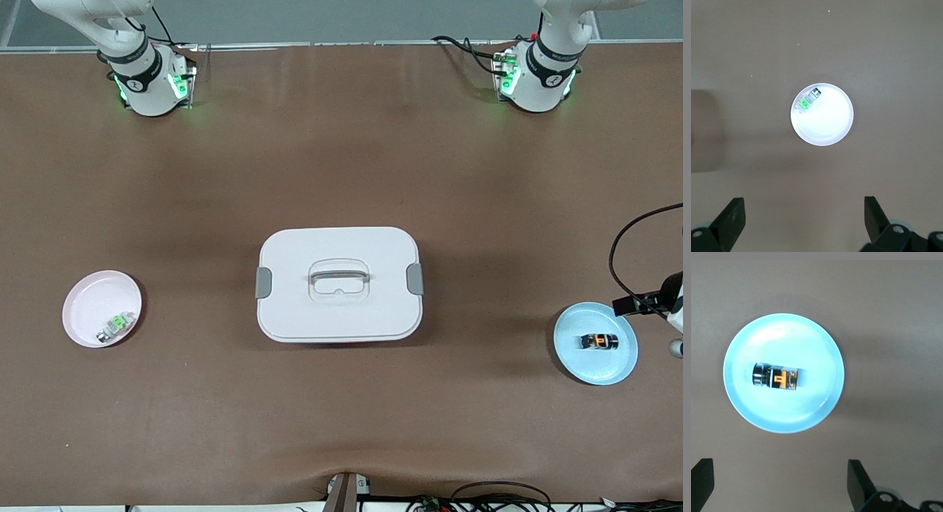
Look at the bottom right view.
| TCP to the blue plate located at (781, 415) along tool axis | 21.2 cm |
